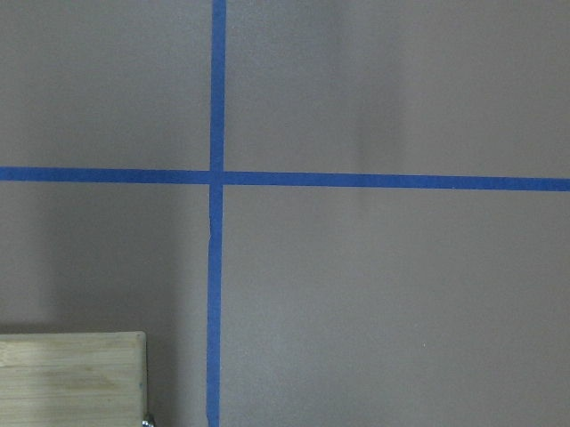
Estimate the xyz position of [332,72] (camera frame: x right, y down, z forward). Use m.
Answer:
(0.035, -0.106, 0.311)

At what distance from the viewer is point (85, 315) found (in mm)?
304

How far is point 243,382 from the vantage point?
0.31 m

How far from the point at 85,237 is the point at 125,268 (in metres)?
0.04

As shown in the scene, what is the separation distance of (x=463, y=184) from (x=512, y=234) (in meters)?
0.06

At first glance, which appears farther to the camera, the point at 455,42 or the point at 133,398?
the point at 455,42

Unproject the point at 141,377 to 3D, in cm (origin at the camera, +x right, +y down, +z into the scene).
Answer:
(-10.3, 11.8, 29.3)

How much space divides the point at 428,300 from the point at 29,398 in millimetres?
299

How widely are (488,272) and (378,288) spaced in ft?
0.29

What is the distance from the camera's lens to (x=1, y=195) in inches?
11.70

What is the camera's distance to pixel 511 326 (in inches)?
12.91

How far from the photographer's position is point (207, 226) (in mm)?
309

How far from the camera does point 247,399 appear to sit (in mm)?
315

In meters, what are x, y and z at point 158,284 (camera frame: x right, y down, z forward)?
(-0.096, 0.054, 0.307)

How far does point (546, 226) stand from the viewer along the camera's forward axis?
327 millimetres

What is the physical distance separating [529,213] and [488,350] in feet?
0.38

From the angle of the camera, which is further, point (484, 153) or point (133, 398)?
point (484, 153)

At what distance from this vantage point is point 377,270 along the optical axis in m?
0.32

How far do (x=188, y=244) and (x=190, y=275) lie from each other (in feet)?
0.08

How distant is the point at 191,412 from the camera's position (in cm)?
31.2

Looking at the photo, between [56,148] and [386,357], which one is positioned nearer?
[56,148]
